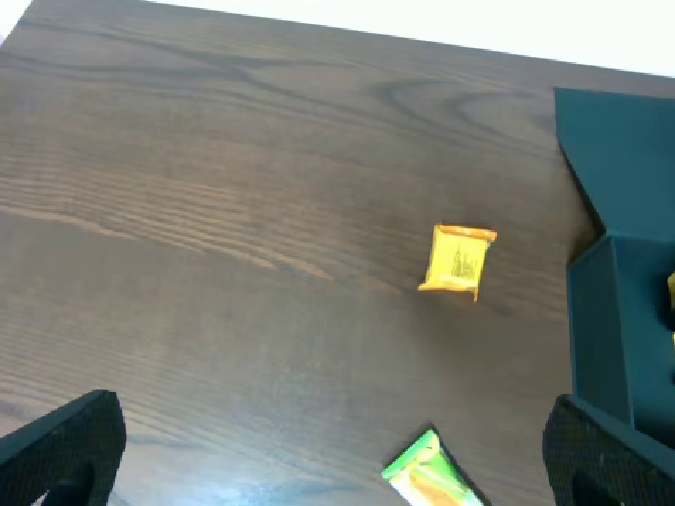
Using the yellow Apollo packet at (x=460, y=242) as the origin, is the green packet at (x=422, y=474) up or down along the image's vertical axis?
down

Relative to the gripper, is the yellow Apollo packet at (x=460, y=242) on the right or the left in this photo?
right

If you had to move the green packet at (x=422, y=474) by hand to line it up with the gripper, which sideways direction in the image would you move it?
left

